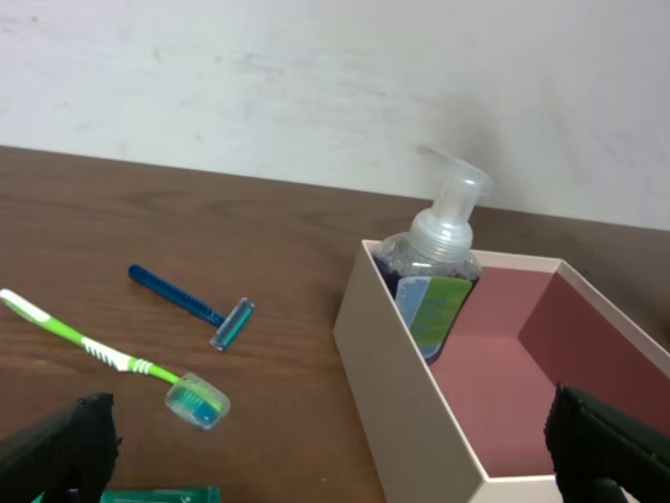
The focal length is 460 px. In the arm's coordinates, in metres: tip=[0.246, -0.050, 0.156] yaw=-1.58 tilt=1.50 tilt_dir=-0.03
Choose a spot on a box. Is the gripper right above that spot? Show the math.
Box: pixel (411, 370)
Going straight down, the gripper lands: below the picture
Offset right in the picture ≈ 0.077 m
Offset up in the picture ≈ 0.124 m
Picture right, in the arm's axes = (cos(yaw), sin(yaw)) = (cos(-1.58), sin(-1.58)) = (-0.009, -1.000)
Picture up, in the arm's axes = (-sin(yaw), cos(yaw)) = (1.000, -0.009)
Move = offset right × picture right + offset up × picture up = 0.077 × (-0.009, -1.000) + 0.124 × (1.000, -0.009) = (0.123, -0.078) m
Target = tip + move = (0.246, -0.050) + (0.123, -0.078) = (0.369, -0.128) m
Distance to move = √(0.123² + (-0.078)²) = 0.146 m
Lined up (within 0.02 m)? 0.146 ≥ 0.02, so no
